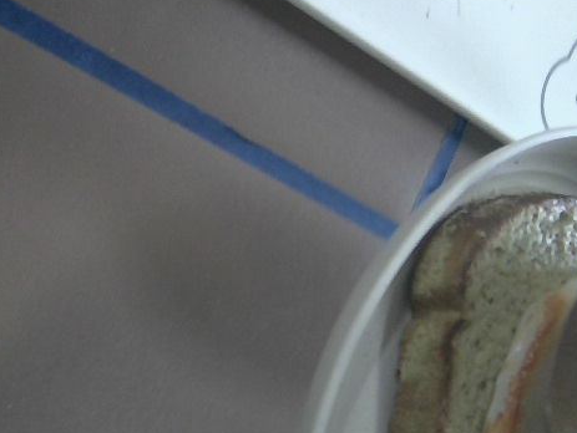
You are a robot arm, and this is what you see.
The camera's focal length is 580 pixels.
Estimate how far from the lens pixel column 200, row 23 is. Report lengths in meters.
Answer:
0.223
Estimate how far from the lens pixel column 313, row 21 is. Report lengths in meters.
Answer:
0.244
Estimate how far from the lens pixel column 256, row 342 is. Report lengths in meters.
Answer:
0.256
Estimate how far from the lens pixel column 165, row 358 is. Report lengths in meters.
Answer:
0.239
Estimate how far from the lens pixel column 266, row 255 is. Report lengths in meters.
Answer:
0.251
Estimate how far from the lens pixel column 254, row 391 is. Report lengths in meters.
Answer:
0.259
